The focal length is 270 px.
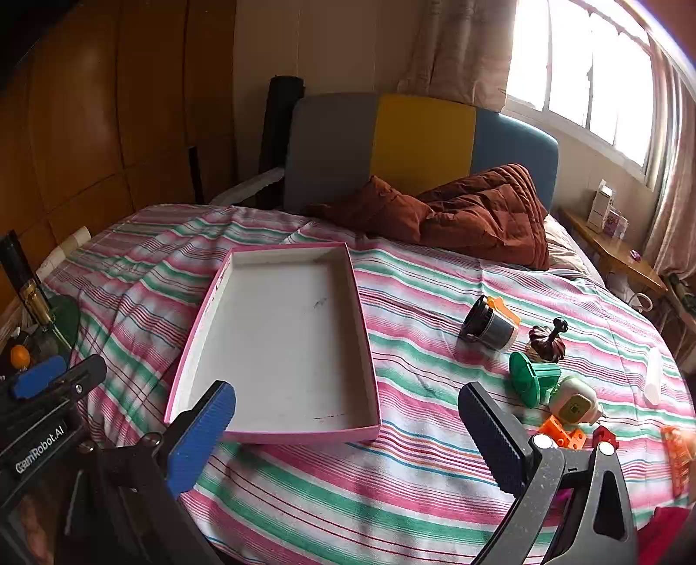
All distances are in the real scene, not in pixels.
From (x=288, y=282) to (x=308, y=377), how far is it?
163mm

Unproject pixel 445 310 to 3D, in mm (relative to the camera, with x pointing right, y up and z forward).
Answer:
(139, -9, 355)

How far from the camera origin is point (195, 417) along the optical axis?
7.8 centimetres

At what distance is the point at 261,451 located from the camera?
19.6 cm

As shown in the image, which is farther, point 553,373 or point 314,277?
point 314,277

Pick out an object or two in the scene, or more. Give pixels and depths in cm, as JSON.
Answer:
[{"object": "shallow pink-edged tray", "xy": [279, 335], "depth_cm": 29.9}, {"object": "green spool", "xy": [533, 377], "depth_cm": 22.8}, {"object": "brown quilted jacket", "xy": [479, 213], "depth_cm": 47.5}]

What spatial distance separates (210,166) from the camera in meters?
1.160

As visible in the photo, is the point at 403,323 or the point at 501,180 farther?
the point at 501,180

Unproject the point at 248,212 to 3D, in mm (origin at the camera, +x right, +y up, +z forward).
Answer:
(-236, 221, 591)

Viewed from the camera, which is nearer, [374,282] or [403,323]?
[403,323]

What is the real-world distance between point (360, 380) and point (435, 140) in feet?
3.058

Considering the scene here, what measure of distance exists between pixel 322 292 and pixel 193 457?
299 mm

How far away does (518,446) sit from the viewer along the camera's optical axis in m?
0.060

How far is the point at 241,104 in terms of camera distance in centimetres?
112.6

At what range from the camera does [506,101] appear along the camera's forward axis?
0.800m

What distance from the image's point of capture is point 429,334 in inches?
12.44

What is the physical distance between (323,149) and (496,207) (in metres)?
0.743

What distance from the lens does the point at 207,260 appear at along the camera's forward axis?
0.424 metres
